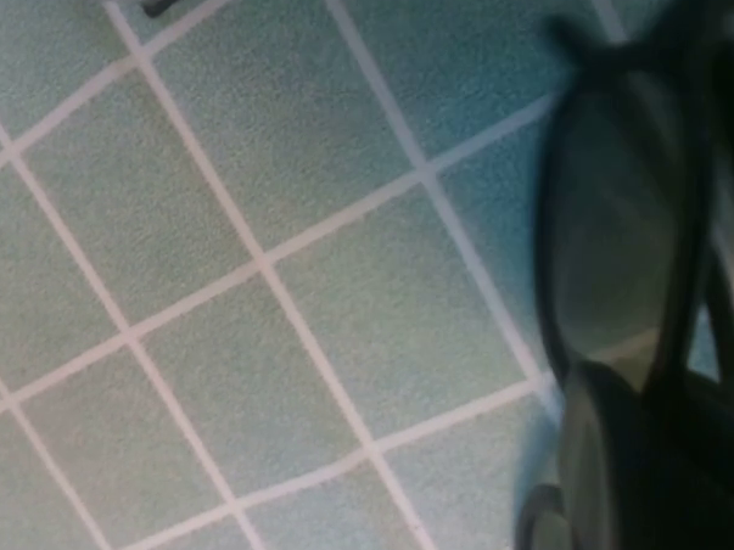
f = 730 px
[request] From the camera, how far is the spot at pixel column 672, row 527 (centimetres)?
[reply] 7.2 centimetres
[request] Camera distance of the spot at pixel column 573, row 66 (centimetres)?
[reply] 13.2 centimetres
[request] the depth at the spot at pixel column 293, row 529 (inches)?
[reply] 6.8 inches
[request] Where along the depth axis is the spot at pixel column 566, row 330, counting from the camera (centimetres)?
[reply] 14.5 centimetres
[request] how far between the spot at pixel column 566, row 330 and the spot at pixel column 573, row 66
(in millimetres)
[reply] 50 millimetres
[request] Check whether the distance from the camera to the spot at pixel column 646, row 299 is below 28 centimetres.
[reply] Yes
